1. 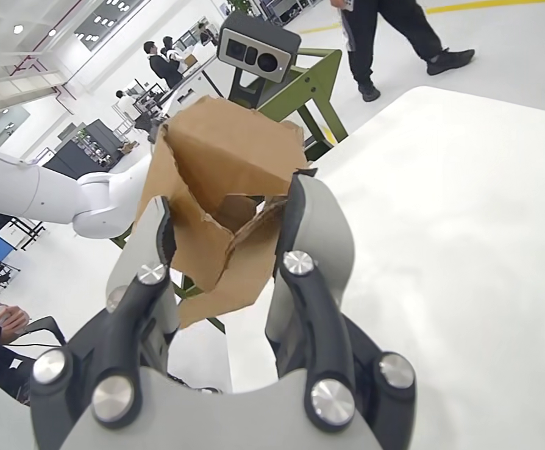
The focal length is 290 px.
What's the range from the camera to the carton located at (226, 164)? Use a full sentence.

The carton located at (226, 164) appears at a camera distance of 4.9 in.

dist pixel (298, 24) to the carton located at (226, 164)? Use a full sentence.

A string stretched from pixel (298, 24) to the carton located at (226, 164) would measure 231.1 in.

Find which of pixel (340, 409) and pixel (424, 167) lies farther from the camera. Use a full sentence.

Of pixel (340, 409) and pixel (424, 167), the one with the larger depth is pixel (424, 167).

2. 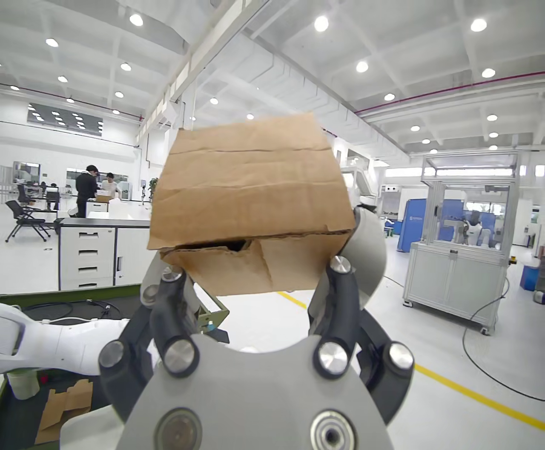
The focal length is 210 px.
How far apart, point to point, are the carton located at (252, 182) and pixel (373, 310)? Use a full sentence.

Measured point to point, the carton located at (252, 182) and pixel (373, 310) are 119.8 in apart.

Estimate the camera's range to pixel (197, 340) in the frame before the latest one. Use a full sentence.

The camera's distance to pixel (197, 340) in the frame before the latest one comes out to 56.0 in.

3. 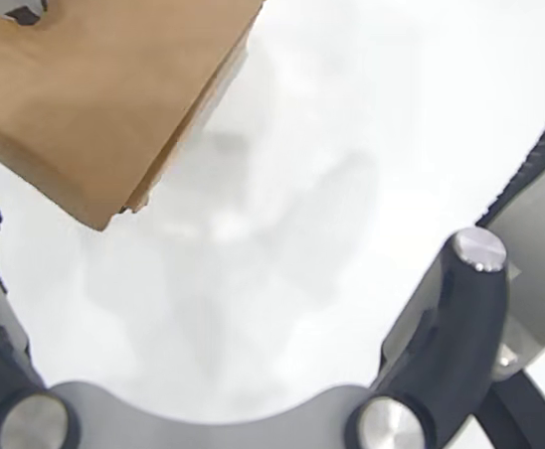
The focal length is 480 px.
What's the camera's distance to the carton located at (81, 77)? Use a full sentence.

The range from the camera to the carton located at (81, 77) is 4.9 in.

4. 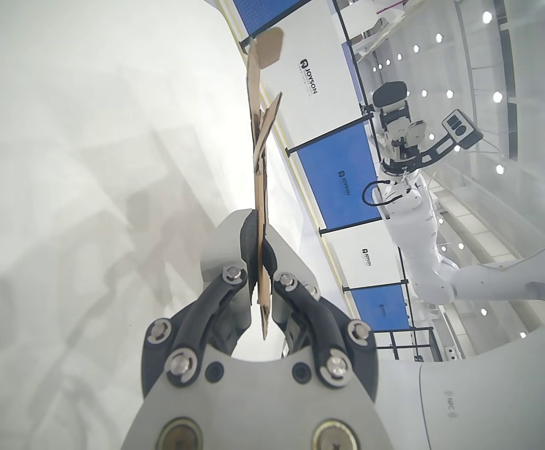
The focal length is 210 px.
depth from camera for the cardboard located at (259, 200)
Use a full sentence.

The camera depth at the cardboard located at (259, 200) is 5.0 in.

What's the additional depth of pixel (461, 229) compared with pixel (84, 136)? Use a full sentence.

Along the optical axis, pixel (461, 229) is offset behind pixel (84, 136) by 187.6 in.

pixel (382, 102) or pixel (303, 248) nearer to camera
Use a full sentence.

Of pixel (303, 248) and pixel (382, 102), the one nearer the lens is pixel (382, 102).

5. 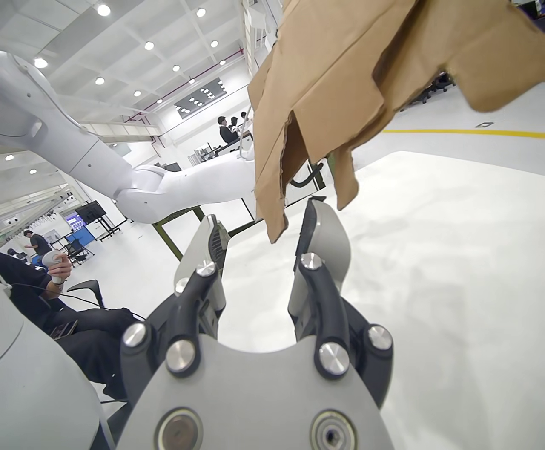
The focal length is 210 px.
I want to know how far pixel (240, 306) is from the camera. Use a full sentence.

The camera sees pixel (240, 306) at a depth of 15.3 in.

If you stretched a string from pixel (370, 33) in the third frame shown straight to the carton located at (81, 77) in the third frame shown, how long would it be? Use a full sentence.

Pixel (370, 33) in the third frame shown and the carton located at (81, 77) in the third frame shown sit about 6.0 in from each other.

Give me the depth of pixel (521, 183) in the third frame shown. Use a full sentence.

Pixel (521, 183) in the third frame shown sits 3.5 in from the camera.

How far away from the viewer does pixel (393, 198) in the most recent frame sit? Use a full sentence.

The estimated depth of pixel (393, 198) in the most recent frame from the camera is 16.0 in.

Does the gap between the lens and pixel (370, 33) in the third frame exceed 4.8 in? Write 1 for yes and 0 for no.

1

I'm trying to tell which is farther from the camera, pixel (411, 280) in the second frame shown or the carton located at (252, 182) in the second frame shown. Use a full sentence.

Of the two, pixel (411, 280) in the second frame shown and the carton located at (252, 182) in the second frame shown, the farther is pixel (411, 280) in the second frame shown.

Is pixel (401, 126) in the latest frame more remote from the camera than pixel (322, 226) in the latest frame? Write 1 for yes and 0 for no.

1

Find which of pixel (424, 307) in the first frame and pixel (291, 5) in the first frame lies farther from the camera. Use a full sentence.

Given pixel (424, 307) in the first frame and pixel (291, 5) in the first frame, the farther one from the lens is pixel (291, 5) in the first frame.

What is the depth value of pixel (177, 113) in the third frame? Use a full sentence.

The photo places pixel (177, 113) in the third frame at a depth of 5.2 in.

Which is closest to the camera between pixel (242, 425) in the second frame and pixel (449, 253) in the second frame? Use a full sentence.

Comparing pixel (242, 425) in the second frame and pixel (449, 253) in the second frame, the smaller distance from the camera belongs to pixel (242, 425) in the second frame.

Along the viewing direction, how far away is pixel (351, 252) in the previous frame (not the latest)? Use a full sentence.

Measured from the camera, pixel (351, 252) in the previous frame (not the latest) is 137.7 in away.

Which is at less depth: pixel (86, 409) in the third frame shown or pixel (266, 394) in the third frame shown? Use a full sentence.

Weighing pixel (86, 409) in the third frame shown against pixel (266, 394) in the third frame shown for camera distance, the nearer is pixel (86, 409) in the third frame shown.

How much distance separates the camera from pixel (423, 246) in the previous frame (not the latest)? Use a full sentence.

Pixel (423, 246) in the previous frame (not the latest) lies at roughly 19.6 in from the camera.

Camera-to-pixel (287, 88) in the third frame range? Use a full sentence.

The z-distance from the camera to pixel (287, 88) in the third frame is 9.0 in.

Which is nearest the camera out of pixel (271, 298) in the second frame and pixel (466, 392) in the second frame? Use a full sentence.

Between pixel (271, 298) in the second frame and pixel (466, 392) in the second frame, the one closer to the camera is pixel (466, 392) in the second frame.

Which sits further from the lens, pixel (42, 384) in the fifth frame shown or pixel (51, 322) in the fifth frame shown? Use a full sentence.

Of the two, pixel (51, 322) in the fifth frame shown and pixel (42, 384) in the fifth frame shown, the farther is pixel (51, 322) in the fifth frame shown.

